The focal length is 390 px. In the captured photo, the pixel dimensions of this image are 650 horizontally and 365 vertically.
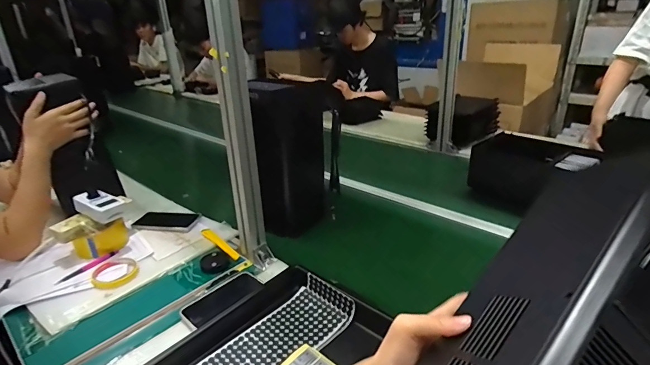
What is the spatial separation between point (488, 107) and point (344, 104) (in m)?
0.735

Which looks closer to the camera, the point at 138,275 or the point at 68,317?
the point at 68,317

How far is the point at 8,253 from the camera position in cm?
89.2

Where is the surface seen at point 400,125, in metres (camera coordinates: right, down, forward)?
(0.357, -0.270, 1.821)

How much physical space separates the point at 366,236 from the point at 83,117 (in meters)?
0.762

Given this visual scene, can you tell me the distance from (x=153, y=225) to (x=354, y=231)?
0.511 meters

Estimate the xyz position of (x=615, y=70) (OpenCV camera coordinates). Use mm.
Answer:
(948, -367, 1260)

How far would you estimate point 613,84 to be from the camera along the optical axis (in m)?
1.263

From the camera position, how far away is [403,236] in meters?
0.913

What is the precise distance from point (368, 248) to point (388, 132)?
923 millimetres

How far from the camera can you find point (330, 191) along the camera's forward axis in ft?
3.007

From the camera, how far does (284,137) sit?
3.192 feet

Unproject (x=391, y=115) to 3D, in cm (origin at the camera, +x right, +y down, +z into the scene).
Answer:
(32.7, -32.7, 189.0)

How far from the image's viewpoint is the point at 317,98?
1.039 m

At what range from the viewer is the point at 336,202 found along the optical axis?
35.96 inches

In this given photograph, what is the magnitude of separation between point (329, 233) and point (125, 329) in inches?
17.79

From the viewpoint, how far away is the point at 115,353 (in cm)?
62.0

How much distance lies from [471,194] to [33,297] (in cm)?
120.2

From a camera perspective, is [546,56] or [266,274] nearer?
[266,274]

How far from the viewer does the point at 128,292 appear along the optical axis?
2.495 ft

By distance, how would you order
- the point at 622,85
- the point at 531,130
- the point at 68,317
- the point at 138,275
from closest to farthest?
1. the point at 68,317
2. the point at 138,275
3. the point at 622,85
4. the point at 531,130

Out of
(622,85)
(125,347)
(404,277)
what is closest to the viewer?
(125,347)

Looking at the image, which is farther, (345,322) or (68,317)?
(68,317)
